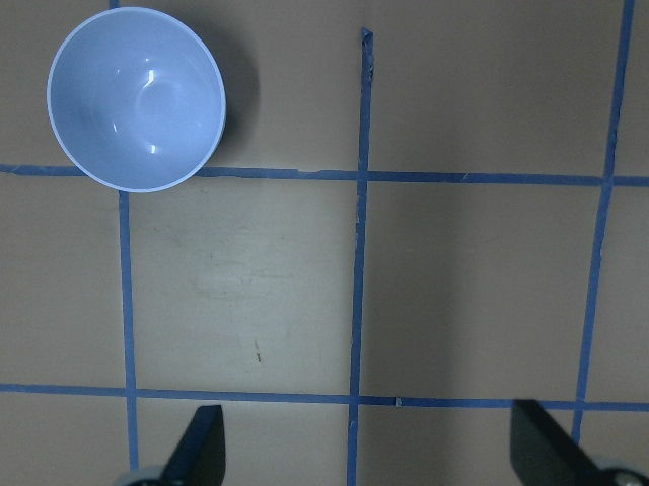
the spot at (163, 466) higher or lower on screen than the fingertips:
lower
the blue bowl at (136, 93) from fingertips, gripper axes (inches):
8 left, 7 up, 12 forward
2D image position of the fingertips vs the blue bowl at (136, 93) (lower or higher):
lower
